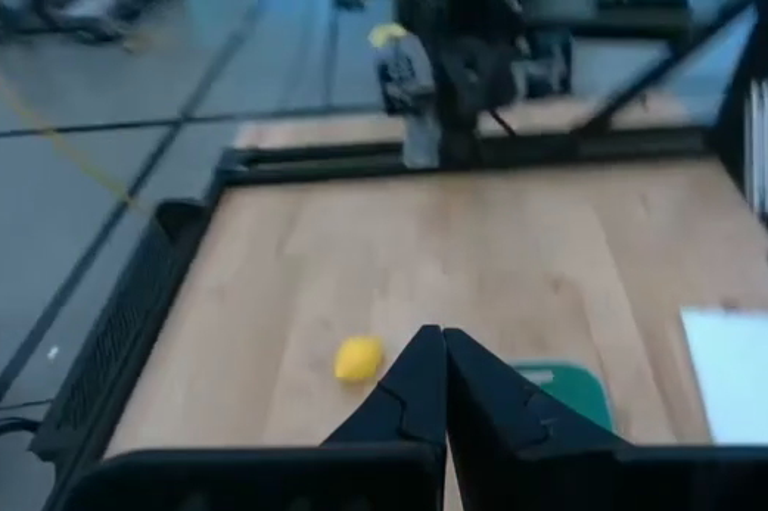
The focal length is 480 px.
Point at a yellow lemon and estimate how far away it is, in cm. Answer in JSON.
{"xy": [358, 360], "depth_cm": 46.1}
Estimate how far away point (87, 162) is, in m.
2.313
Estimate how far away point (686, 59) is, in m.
0.574
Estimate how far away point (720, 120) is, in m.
0.667
